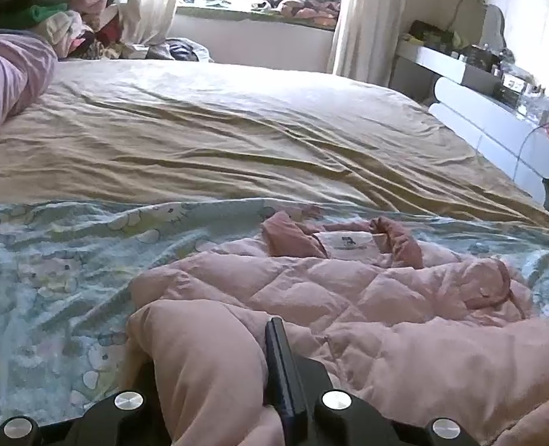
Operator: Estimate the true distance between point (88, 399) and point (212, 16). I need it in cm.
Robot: 270.2
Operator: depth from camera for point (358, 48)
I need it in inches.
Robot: 98.6
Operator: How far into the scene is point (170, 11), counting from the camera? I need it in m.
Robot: 2.107
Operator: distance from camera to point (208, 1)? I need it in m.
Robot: 2.391
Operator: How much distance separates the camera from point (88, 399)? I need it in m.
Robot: 0.280
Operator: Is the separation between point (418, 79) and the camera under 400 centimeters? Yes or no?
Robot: yes
